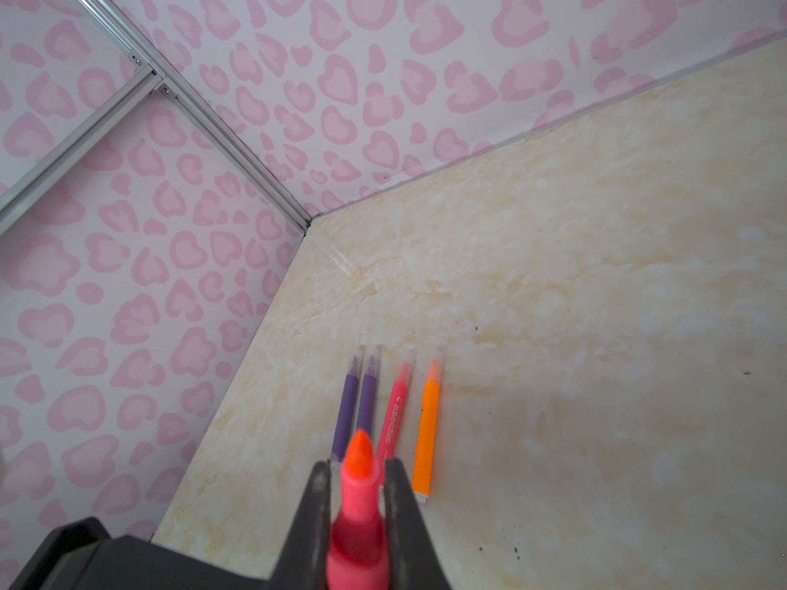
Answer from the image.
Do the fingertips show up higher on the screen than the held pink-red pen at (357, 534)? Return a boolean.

true

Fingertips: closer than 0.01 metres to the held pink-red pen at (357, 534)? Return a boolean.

false

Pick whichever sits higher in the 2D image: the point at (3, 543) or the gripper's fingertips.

the gripper's fingertips

